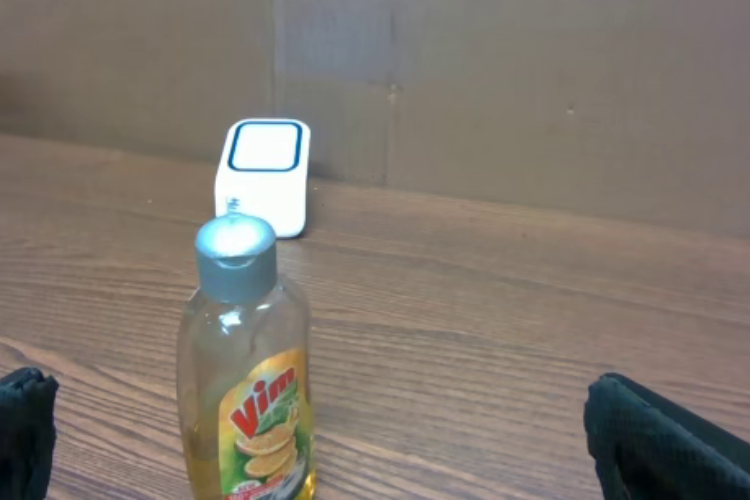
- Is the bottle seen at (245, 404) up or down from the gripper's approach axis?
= down
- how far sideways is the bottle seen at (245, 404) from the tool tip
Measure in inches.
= 1.5 left
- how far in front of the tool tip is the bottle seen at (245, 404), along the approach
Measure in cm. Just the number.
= 9.3
